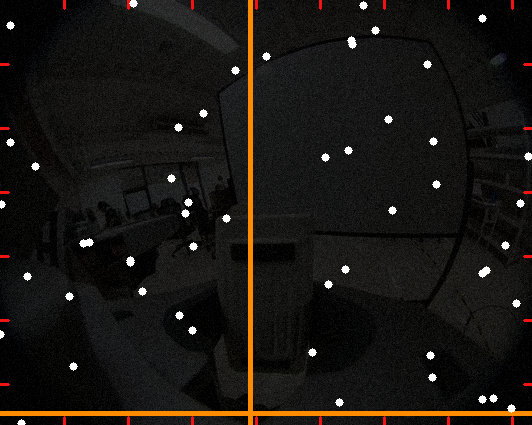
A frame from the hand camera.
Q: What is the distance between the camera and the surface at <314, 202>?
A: 513 millimetres
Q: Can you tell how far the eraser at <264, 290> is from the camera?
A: 71 millimetres
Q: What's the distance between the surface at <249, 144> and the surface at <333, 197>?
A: 460 millimetres
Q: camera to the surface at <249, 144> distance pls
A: 571 millimetres
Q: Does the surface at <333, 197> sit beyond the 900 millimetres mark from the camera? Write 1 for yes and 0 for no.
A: 0
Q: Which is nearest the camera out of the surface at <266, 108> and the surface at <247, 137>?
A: the surface at <266, 108>
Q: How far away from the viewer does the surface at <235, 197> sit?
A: 736 millimetres
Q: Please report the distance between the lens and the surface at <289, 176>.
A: 530 millimetres
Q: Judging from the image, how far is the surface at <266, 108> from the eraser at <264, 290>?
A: 642 millimetres
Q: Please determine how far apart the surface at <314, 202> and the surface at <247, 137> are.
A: 449 millimetres
